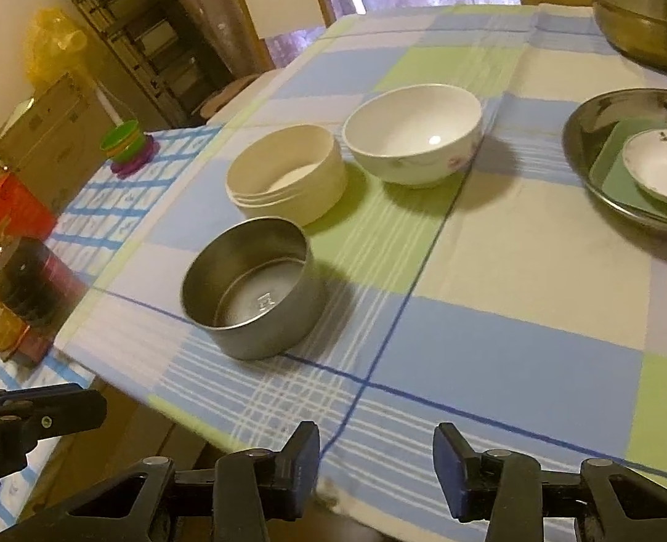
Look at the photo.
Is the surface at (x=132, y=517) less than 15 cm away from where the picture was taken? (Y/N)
Y
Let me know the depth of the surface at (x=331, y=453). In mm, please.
280
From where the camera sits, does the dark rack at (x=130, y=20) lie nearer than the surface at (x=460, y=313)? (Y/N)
N
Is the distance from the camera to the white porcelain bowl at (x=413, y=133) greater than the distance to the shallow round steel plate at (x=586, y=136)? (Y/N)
Y
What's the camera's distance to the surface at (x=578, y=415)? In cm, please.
23.5
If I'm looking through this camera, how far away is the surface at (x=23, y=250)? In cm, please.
78.6
